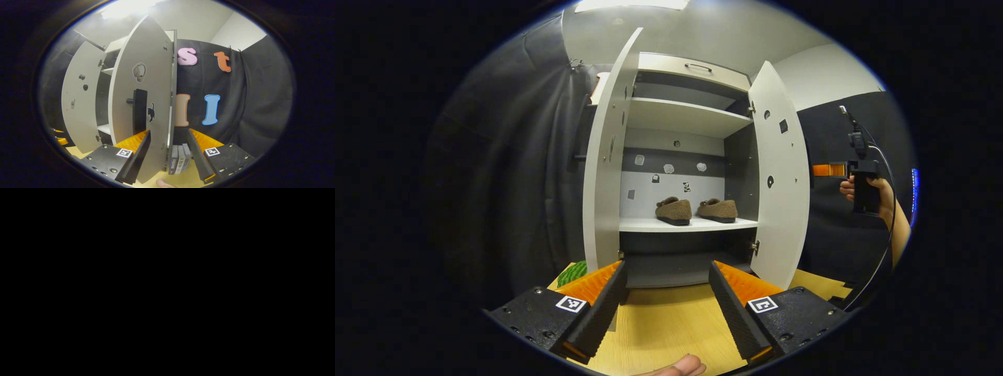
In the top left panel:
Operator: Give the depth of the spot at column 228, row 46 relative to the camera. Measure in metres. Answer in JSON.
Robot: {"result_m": 0.685}
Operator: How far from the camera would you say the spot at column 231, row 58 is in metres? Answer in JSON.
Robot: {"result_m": 0.645}
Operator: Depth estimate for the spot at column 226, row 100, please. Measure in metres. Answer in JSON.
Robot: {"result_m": 0.638}
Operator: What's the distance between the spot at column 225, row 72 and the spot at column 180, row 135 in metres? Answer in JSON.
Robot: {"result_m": 0.799}
